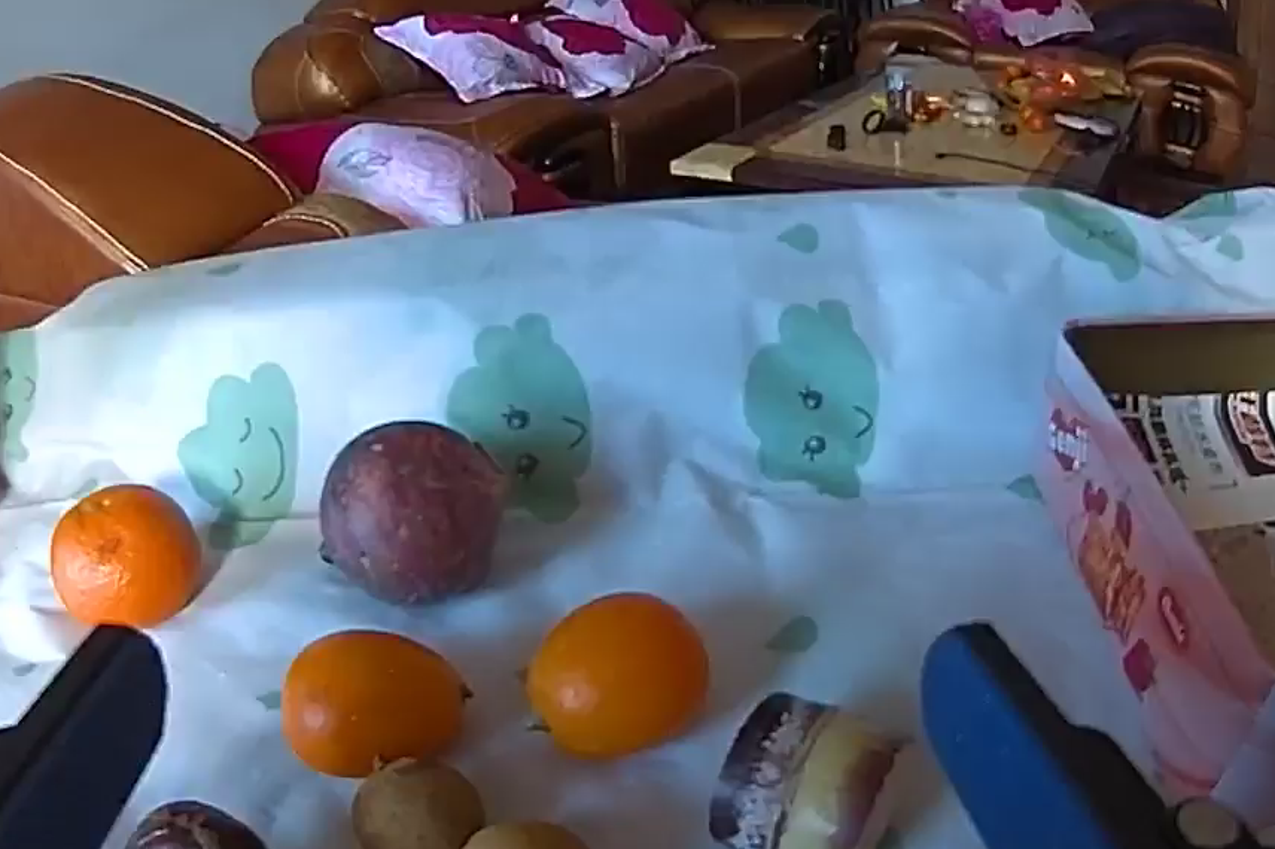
Does the width of the purple passion fruit exceed 0.065 m? Write 1 for yes and 0 for no.
=> 0
Work out how far the cloth-covered table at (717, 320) is from the camera's viewpoint. In m, please. Roughly is fine. Number only.
=> 0.28
How distant is the purple passion fruit at (410, 511) from the tangerine at (124, 556), in m? Roughly is fine. Number only.
=> 0.09
